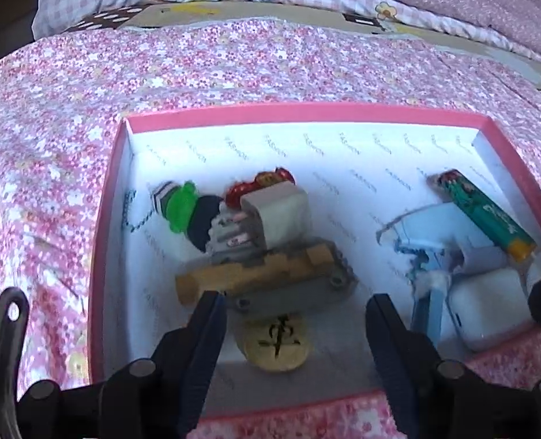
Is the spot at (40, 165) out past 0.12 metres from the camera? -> yep
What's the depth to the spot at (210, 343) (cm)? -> 9.9 centimetres or so.
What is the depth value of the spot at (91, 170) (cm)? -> Approximately 21.9 centimetres.
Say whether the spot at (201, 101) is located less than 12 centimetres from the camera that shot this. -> nope
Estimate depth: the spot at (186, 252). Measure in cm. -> Depth: 18.6 centimetres.
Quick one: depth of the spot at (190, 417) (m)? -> Roughly 0.074 metres.
